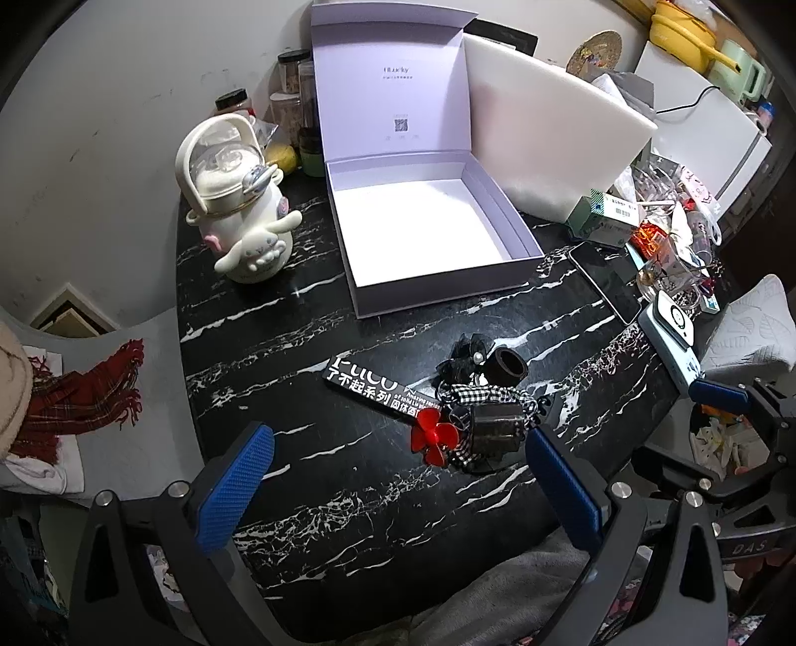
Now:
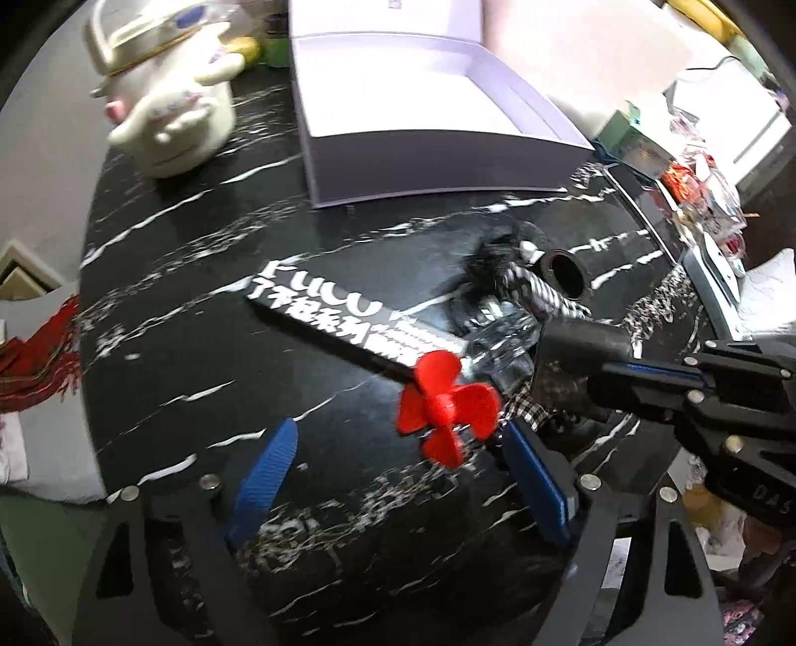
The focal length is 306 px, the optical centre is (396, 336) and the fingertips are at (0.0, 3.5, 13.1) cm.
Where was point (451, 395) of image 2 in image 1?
[436, 431]
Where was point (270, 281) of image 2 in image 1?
[337, 370]
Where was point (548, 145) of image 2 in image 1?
[511, 265]
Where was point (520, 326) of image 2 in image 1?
[468, 402]
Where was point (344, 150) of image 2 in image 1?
[375, 292]
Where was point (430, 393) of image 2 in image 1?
[425, 430]
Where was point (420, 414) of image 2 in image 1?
[421, 440]
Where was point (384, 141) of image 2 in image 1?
[399, 285]
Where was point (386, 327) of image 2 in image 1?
[400, 396]
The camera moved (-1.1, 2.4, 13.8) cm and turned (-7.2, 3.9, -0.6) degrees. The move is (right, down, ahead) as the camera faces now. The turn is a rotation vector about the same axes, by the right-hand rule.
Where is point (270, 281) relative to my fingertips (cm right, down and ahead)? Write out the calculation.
Match in image 1: (337, 370)
Lens distortion: too large to triangulate
Estimated depth ≈ 14.7 cm
Right of the camera ≈ -6.5 cm
Down from the camera ≈ -2.8 cm
Offset = (right, down, depth) - fingertips = (-6.5, -2.8, 14.7) - (0.0, 3.5, 13.1) = (-6.5, -6.3, 1.6) cm
If I closed now, would that point be between the fingertips? no
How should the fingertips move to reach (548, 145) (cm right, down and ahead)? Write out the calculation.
Match in image 1: (511, 265)
Lens distortion: too large to triangulate
Estimated depth ≈ 17.4 cm
Right of the camera ≈ 11.3 cm
Down from the camera ≈ -14.1 cm
Offset = (right, down, depth) - fingertips = (11.3, -14.1, 17.4) - (0.0, 3.5, 13.1) = (11.3, -17.6, 4.3) cm
If I closed now, would that point be between the fingertips? no
